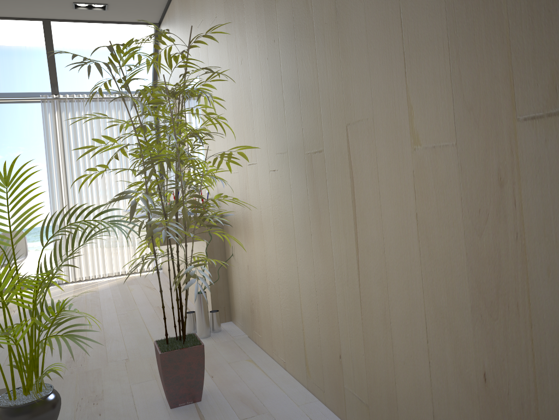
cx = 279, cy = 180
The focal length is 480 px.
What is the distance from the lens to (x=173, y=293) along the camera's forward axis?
4505mm

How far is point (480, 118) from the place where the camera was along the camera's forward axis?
45.6 inches

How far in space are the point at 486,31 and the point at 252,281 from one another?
2.14 meters

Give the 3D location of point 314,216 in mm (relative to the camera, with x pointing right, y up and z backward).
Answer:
(147, -150, -2051)

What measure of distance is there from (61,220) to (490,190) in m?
1.70

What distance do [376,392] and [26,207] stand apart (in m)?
15.0

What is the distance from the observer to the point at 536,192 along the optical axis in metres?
1.03

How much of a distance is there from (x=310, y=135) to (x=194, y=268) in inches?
86.3

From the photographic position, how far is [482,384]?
1223 millimetres

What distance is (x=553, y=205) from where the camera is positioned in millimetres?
995

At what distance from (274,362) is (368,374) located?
1.00 metres

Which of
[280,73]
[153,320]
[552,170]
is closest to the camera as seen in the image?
[552,170]

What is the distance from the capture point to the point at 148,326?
3.51m

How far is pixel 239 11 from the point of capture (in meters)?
2.74

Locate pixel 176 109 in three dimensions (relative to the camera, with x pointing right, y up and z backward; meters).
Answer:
(-1.01, 0.70, -4.73)

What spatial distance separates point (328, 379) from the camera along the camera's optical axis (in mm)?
2049

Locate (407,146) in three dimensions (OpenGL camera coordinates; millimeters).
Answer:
(378, 100, -1425)

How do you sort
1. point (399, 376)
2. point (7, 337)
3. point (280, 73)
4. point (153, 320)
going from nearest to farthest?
point (399, 376) → point (7, 337) → point (280, 73) → point (153, 320)

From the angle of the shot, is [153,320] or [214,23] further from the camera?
[153,320]

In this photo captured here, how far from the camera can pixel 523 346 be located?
3.59 ft

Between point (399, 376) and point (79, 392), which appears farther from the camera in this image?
point (79, 392)

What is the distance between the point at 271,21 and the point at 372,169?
3.50ft

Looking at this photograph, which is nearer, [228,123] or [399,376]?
[399,376]
